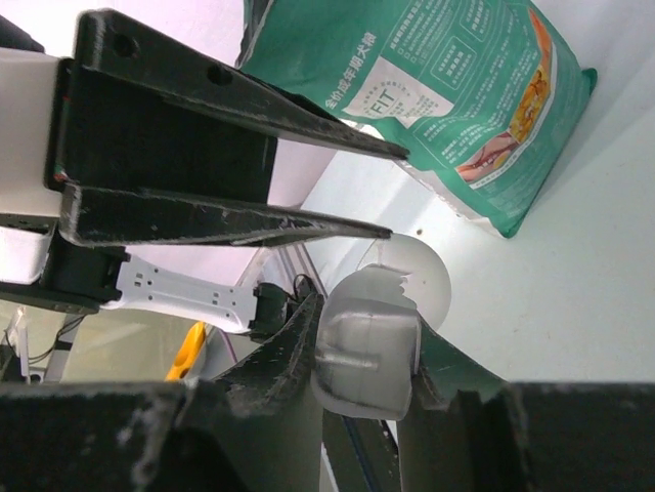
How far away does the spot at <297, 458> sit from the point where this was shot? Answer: 7.7 centimetres
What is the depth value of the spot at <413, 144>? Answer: 37.1 centimetres
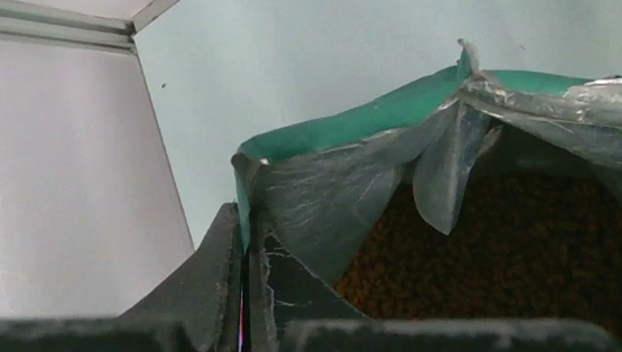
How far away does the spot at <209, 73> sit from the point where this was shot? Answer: 58.8 centimetres
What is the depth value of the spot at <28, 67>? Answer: 56.4 centimetres
